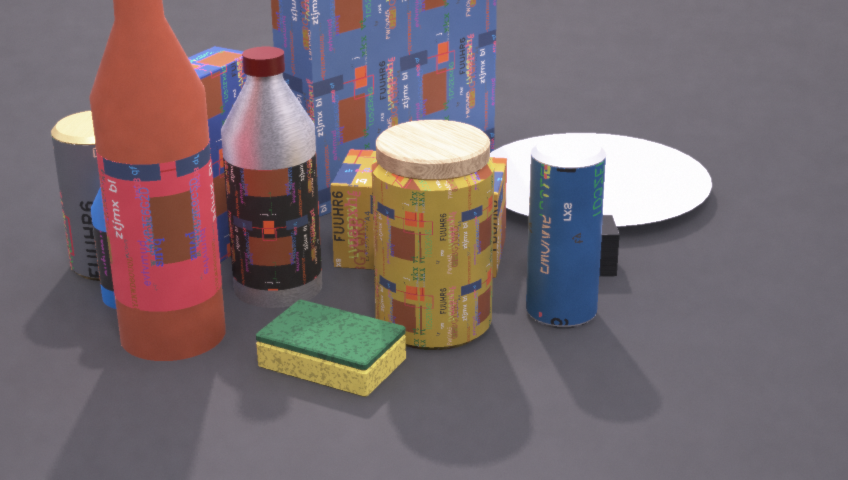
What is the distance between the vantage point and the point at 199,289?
0.900 metres

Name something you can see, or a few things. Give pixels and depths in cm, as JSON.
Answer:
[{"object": "can", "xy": [565, 230], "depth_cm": 90.9}, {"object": "jar", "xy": [434, 232], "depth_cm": 87.5}]

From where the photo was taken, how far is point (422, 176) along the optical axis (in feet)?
2.825

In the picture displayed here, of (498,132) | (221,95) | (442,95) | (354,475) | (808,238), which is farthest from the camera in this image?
(498,132)

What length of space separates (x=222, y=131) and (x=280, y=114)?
49 mm

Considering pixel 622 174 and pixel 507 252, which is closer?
pixel 507 252

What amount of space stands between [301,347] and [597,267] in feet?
0.736

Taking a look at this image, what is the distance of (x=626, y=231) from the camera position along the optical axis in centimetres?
109.5

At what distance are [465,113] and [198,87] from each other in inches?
15.86

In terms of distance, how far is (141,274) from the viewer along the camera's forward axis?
2.895 feet

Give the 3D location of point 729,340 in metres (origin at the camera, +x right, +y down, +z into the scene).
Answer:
(0.220, 0.072, 0.931)

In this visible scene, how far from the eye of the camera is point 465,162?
863 millimetres

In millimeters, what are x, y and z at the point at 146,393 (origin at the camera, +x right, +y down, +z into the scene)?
(-188, 104, 874)

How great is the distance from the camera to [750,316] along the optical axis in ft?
3.158

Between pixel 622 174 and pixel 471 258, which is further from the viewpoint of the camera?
pixel 622 174

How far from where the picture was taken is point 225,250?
1050mm

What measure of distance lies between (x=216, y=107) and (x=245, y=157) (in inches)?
3.49

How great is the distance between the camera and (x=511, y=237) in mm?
1087
